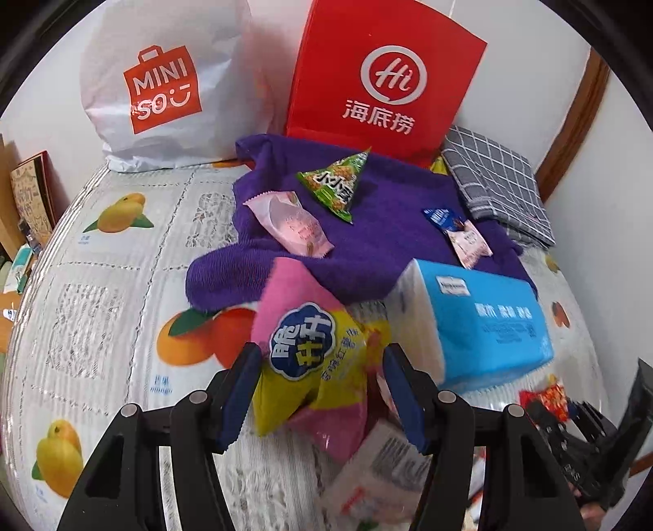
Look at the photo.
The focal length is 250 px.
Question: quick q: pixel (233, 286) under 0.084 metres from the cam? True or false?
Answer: false

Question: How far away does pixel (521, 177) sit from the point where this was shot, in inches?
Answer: 15.8 inches from the camera.

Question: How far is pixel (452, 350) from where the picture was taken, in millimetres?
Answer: Approximately 127 millimetres.

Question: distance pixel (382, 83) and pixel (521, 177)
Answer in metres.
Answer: Close to 0.423 metres.

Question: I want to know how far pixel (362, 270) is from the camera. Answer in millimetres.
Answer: Around 176 millimetres.

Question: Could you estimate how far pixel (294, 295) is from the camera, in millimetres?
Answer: Pixel (294, 295) sits about 114 millimetres away.

